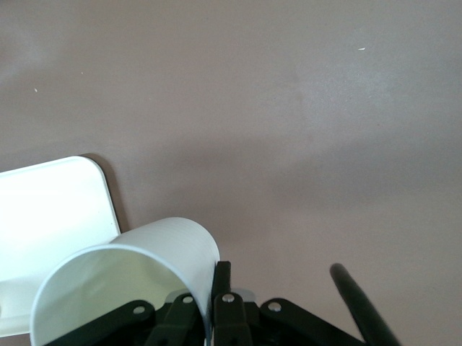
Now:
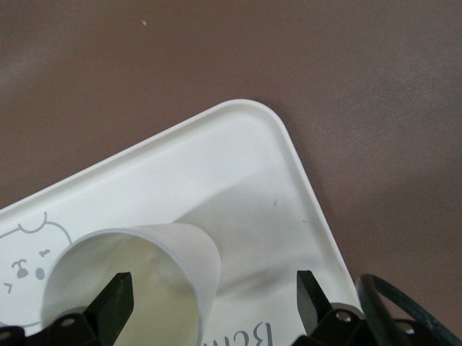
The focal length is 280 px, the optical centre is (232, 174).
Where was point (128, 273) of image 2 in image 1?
on the gripper
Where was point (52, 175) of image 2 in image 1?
out of view
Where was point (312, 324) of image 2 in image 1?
on the gripper
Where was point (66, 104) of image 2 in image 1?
out of view
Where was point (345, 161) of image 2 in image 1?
[136, 196]
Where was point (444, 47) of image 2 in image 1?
[193, 148]
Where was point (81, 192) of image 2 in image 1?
out of view
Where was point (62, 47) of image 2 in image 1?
out of view
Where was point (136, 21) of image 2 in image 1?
[28, 85]
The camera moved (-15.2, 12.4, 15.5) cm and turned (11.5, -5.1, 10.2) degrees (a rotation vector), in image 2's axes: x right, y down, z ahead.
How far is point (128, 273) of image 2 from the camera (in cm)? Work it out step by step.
Match in image 1: it moves with the camera, so can't triangulate
Estimated depth ≈ 14.5 cm
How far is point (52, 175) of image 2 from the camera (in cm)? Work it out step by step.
Match in image 1: out of view, so can't triangulate
Estimated depth ≈ 22.5 cm
